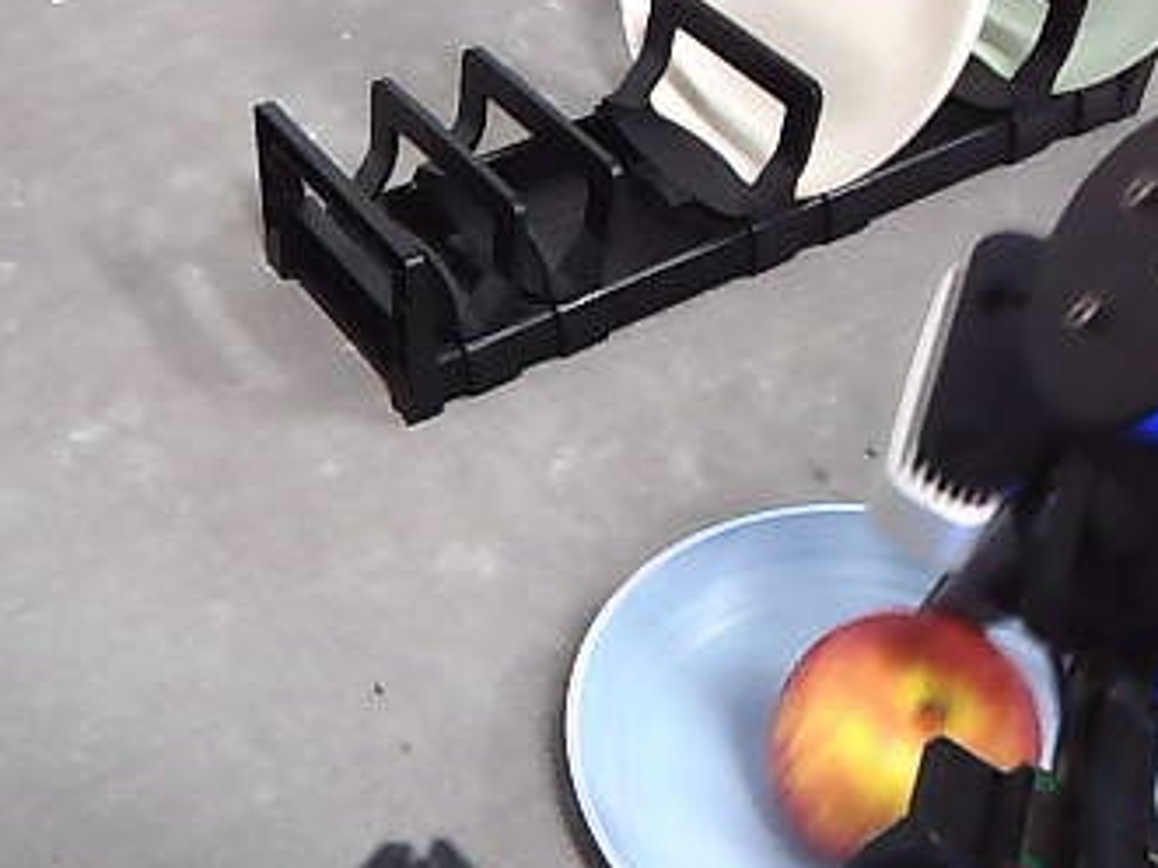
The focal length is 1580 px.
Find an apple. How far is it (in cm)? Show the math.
Position in the image: (890, 684)
Opposite edges: (776, 776), (1006, 659)
Span in the image = sqrt((1006 - 776)^2 + (776 - 659)^2) = 258 px
Actual span ≈ 7.4 cm
Distance = focal length * actual span / span in the image = 1580 * 7.4 / 258 = 45.3 cm
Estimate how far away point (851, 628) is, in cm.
47.3
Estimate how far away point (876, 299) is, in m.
0.654
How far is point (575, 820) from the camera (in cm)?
49.4
